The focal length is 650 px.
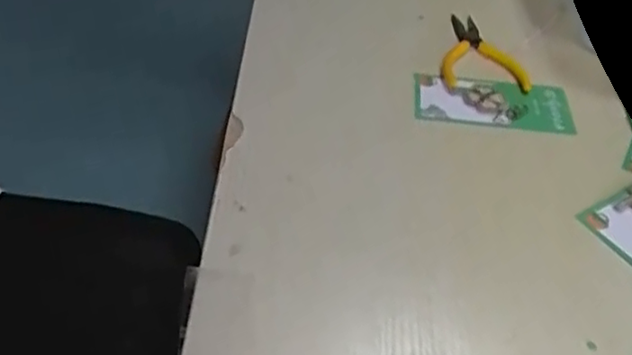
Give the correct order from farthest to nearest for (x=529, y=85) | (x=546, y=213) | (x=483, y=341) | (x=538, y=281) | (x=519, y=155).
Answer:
(x=529, y=85), (x=519, y=155), (x=546, y=213), (x=538, y=281), (x=483, y=341)

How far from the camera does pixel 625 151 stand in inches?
19.94

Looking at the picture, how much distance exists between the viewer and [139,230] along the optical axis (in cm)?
75.2

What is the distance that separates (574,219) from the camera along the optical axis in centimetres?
45.6

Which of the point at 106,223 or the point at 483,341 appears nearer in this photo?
the point at 483,341

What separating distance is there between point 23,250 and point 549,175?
563 millimetres

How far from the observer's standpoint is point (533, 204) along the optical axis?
1.516 ft

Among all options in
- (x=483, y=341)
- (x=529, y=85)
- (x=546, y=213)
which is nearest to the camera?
(x=483, y=341)

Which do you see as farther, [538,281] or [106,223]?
[106,223]

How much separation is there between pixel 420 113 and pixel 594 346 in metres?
0.229

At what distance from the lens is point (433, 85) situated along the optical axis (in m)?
0.561

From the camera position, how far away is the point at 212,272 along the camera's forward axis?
39.5 cm

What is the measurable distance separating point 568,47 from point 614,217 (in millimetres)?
220

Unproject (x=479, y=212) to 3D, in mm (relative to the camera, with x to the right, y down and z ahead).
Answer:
(113, 24, 449)

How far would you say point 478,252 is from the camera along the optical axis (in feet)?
1.381

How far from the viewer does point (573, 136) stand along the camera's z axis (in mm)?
523

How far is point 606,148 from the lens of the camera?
51.1 centimetres

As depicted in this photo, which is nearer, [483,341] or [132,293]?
[483,341]

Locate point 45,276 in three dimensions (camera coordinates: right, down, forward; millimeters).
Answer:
(-302, 110, 722)

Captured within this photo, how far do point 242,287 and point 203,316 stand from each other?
29mm

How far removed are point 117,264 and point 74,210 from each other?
0.083m

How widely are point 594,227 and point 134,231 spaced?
1.652 ft

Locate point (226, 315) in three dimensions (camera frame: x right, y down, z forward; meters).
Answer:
(-0.052, 0.080, 0.376)
